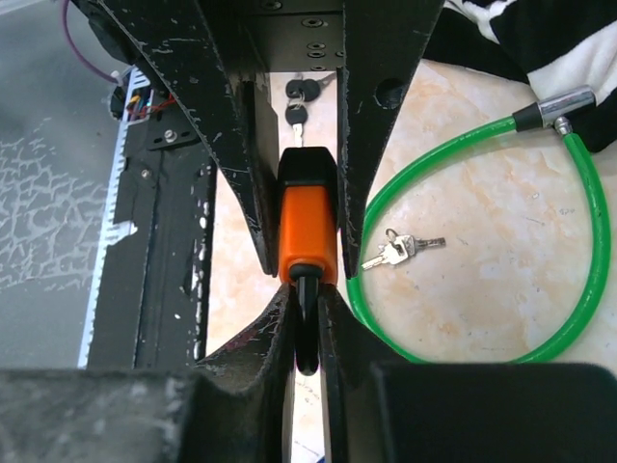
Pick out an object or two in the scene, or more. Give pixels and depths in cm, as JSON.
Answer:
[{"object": "black key", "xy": [305, 328], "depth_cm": 12.3}]

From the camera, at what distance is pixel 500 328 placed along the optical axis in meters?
0.30

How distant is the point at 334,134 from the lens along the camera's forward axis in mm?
415

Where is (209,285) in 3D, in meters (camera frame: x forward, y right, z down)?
(0.396, -0.093, 0.051)

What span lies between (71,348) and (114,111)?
0.944ft

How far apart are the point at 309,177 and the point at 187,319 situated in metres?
0.29

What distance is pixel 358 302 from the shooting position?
1.106 feet

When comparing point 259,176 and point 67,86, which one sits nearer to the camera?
point 259,176

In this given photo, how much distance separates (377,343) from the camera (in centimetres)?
9.1

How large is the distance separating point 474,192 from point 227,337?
24.8cm

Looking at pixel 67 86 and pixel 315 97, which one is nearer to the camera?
pixel 315 97

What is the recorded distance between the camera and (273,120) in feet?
0.51

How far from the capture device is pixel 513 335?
297 millimetres

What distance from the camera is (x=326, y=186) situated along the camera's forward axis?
13.7 cm

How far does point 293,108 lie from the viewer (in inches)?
17.33

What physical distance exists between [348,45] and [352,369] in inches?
2.67

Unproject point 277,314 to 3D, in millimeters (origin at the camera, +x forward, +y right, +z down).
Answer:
(110, -8, 22)

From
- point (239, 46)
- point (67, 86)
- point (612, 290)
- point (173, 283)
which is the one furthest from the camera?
point (67, 86)
